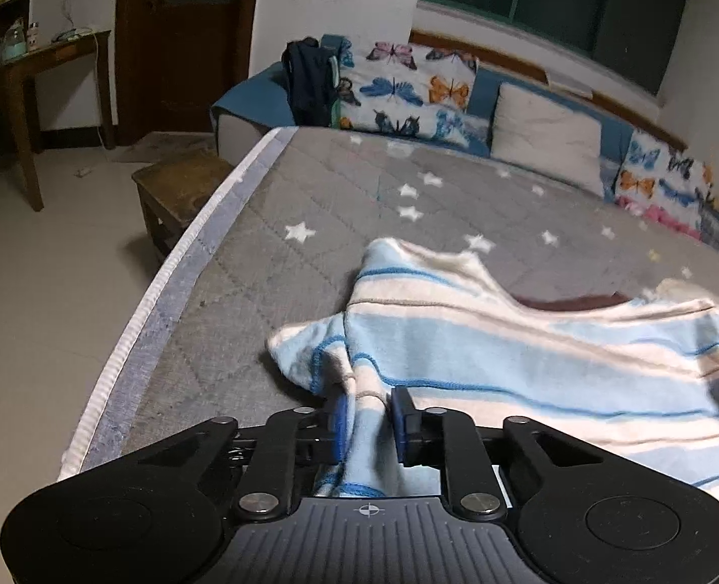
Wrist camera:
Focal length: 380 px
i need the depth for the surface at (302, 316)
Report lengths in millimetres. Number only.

216

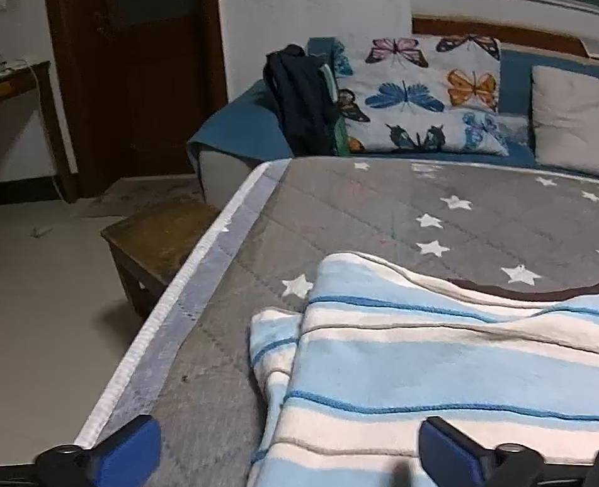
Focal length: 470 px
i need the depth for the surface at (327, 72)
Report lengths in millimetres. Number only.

1311

